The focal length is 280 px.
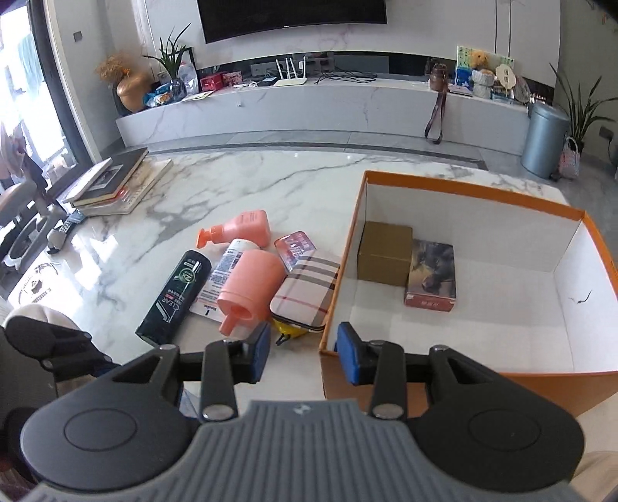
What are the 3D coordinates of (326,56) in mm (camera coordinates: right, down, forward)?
(150, -1349, 1567)

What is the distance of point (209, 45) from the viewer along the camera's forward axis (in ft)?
5.33

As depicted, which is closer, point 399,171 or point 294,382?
point 294,382

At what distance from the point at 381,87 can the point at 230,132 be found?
1.08m

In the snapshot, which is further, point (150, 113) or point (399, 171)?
point (150, 113)

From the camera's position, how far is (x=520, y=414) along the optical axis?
0.05 m

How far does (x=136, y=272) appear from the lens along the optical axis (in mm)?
405

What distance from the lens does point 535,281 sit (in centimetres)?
30.2

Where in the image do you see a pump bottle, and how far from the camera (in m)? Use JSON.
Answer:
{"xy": [240, 230], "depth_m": 0.384}

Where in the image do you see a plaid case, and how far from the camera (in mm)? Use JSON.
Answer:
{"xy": [307, 292], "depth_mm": 292}

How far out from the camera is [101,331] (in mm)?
332

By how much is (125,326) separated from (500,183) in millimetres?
697

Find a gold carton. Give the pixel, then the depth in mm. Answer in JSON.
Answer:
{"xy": [384, 253], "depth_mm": 309}

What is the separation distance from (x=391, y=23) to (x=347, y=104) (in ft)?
2.11

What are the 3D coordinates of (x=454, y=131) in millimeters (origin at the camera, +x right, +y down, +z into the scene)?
(908, -775, 1446)

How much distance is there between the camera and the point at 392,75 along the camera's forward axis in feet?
5.13

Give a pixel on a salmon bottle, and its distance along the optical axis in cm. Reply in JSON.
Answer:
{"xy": [249, 290], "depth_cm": 29.2}

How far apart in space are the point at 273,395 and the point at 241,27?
2.08m

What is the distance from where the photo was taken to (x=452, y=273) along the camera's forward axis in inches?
12.04

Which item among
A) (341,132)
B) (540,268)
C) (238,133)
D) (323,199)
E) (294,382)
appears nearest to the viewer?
(294,382)

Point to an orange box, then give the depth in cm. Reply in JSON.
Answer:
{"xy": [456, 184], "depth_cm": 27.6}

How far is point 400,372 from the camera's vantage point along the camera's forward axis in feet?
0.24

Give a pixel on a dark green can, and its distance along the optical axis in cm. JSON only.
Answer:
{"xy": [176, 297], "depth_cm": 32.4}
